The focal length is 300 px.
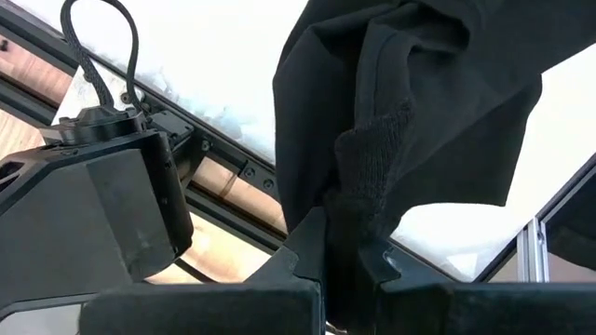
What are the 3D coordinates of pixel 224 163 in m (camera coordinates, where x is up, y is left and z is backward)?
(0.007, 0.073, -0.291)

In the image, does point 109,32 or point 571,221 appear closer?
point 109,32

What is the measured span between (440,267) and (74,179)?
14.15 inches

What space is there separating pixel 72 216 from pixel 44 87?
20.5 centimetres

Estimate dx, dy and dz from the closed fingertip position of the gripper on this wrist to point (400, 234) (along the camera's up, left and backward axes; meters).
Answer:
(-0.052, -0.101, -0.223)

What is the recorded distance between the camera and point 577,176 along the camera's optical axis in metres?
0.32

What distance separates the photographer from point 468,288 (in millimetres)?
35

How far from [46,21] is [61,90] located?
0.05 meters

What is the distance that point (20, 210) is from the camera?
0.352 feet

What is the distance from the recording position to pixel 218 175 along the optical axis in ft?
0.99

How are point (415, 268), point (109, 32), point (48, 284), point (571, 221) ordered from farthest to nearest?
point (571, 221), point (109, 32), point (48, 284), point (415, 268)

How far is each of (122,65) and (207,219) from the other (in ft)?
0.53

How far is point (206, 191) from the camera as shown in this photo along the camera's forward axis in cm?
30.9

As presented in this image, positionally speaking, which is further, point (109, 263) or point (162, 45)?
point (162, 45)

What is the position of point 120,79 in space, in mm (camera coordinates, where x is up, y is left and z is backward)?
(78, 154, -256)

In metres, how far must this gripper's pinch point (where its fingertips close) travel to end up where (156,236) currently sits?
0.10

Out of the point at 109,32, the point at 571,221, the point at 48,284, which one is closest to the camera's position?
the point at 48,284

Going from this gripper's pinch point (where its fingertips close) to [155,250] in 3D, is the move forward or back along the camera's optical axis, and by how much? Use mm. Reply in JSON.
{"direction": "forward", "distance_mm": 51}

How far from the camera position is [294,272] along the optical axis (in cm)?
6.2

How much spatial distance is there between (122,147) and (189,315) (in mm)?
137

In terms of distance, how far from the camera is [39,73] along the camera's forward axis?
25.3 cm

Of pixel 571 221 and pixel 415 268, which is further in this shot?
pixel 571 221

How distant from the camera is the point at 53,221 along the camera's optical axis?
0.386 feet

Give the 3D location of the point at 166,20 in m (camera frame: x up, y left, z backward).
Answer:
(0.122, 0.110, -0.244)

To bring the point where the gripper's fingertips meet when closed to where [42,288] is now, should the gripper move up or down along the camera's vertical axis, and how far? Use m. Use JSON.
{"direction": "down", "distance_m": 0.026}

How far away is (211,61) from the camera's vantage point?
258mm

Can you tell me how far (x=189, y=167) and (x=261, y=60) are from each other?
0.372 ft
